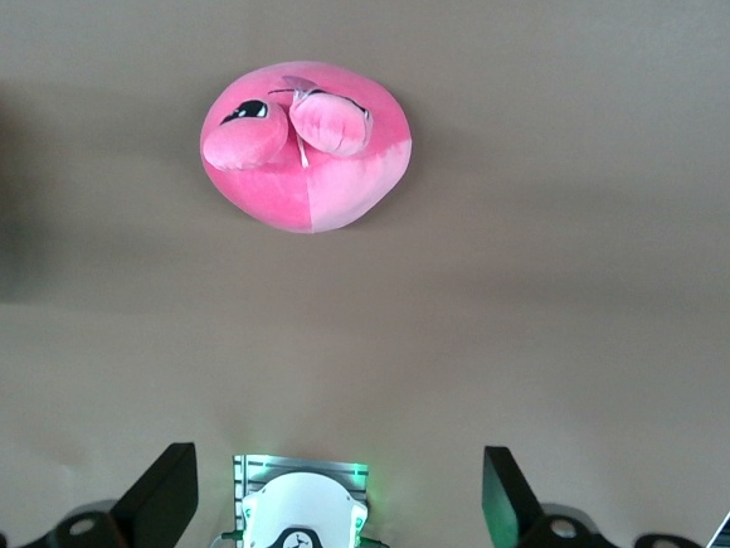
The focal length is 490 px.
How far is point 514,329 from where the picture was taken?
602mm

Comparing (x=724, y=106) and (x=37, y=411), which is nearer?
(x=724, y=106)

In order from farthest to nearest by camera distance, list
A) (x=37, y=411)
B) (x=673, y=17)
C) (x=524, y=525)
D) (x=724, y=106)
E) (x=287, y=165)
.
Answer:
(x=37, y=411)
(x=724, y=106)
(x=673, y=17)
(x=287, y=165)
(x=524, y=525)

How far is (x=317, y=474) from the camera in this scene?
0.698 meters

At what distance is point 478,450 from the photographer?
688mm

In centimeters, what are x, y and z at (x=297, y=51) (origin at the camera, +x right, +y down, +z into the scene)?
(-6.5, -21.6, 47.4)

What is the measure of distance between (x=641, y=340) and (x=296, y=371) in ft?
1.455

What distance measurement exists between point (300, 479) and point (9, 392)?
40.9cm

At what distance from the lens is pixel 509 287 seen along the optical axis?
578 millimetres

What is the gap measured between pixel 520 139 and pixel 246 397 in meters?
0.469

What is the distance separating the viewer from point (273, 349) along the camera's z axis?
0.622 meters

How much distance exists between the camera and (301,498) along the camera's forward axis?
0.666 meters

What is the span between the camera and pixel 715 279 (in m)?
0.567

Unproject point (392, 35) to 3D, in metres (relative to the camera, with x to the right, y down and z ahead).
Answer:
(0.026, -0.227, 0.465)

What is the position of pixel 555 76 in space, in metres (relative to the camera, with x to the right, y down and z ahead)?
(0.189, -0.196, 0.477)

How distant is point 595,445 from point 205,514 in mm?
597

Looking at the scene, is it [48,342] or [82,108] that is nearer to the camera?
[82,108]

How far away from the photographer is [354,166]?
381 millimetres

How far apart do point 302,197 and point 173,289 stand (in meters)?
0.283

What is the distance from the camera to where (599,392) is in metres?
0.642

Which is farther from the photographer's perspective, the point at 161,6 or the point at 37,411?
the point at 37,411

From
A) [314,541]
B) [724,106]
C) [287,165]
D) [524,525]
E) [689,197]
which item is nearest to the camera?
[524,525]

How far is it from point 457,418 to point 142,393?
1.401 feet
